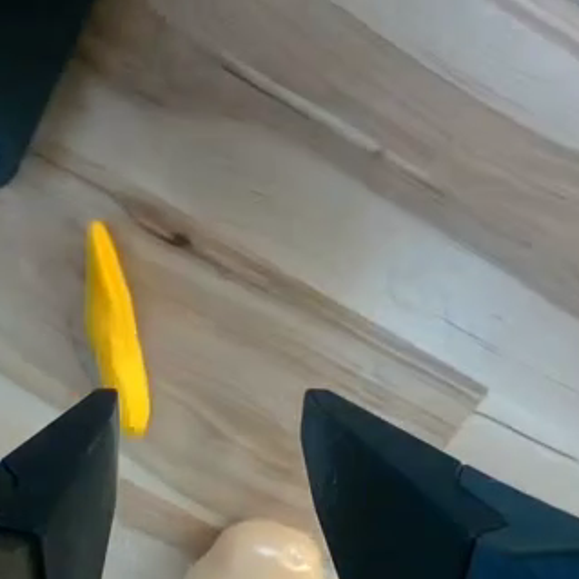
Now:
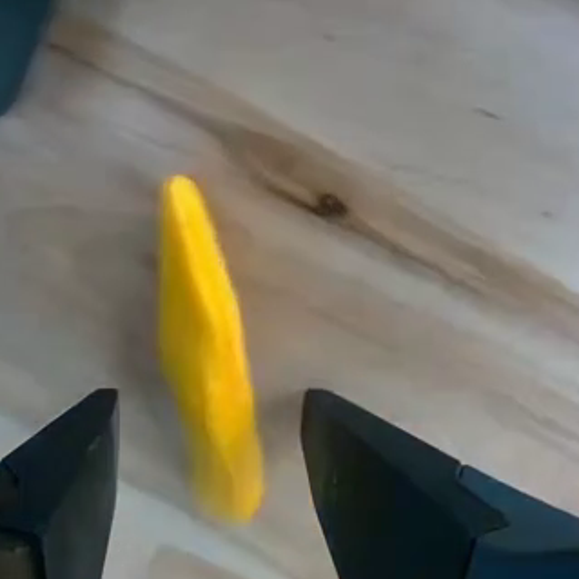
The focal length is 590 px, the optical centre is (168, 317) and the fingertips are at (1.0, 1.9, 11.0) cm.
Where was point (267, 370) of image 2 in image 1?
[146, 333]
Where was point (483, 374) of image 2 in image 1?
[275, 341]
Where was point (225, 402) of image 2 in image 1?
[124, 353]
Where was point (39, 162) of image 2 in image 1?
[20, 212]
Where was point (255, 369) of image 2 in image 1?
[140, 334]
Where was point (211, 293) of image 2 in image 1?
[115, 289]
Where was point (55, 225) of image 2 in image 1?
[27, 248]
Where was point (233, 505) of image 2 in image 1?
[128, 427]
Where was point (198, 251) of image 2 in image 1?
[107, 264]
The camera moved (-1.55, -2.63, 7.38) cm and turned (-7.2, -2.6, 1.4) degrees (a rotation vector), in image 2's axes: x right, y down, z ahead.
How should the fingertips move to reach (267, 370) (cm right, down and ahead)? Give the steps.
Match in image 1: (146, 333)
Lens distortion: small
Without the rotation = (146, 333) rotated by (7.2, 2.6, -1.4) degrees = (172, 259)
Shift in y = 259 - 370 = -111 px
Pixels from centre = 259 - 317 = -58 px
Depth = (focal length * move down - pixels from centre * move ahead) / shift = (590 * (-2.63) - (-58) * 7.38) / (-111) = (-1551.7 - (-428.04)) / (-111) = -1123.66 / (-111) = 10.1 cm
Right of the camera = (x - centre x) * depth / focal length = (267 - 168) * 10.1 / 590 = 1.7 cm
Down from the camera = (y - centre y) * depth / focal length = (370 - 317) * 10.1 / 590 = 0.9 cm
Offset = (right, down, depth) - fingertips = (1.7, 0.9, 10.1) - (1.0, 1.9, 11.0) = (0.7, -1.0, -0.9) cm
Between the fingers? maybe
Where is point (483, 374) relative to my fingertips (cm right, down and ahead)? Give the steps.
Match in image 1: (275, 341)
Lens distortion: small
Without the rotation = (275, 341) rotated by (7.2, 2.6, -1.4) degrees = (303, 264)
Shift in x = 303 - 483 = -180 px
Pixels from centre = 303 - 168 = 135 px
Depth = (focal length * move right - pixels from centre * move ahead) / shift = (590 * (-1.55) - 135 * 7.38) / (-180) = (-914.5 - 996.3) / (-180) = -1910.8 / (-180) = 10.6 cm
Right of the camera = (x - centre x) * depth / focal length = (483 - 168) * 10.6 / 590 = 5.7 cm
Down from the camera = (y - centre y) * depth / focal length = (374 - 317) * 10.6 / 590 = 1.0 cm
Offset = (right, down, depth) - fingertips = (5.7, 1.0, 10.6) - (1.0, 1.9, 11.0) = (4.7, -0.9, -0.4) cm
Between the fingers? maybe
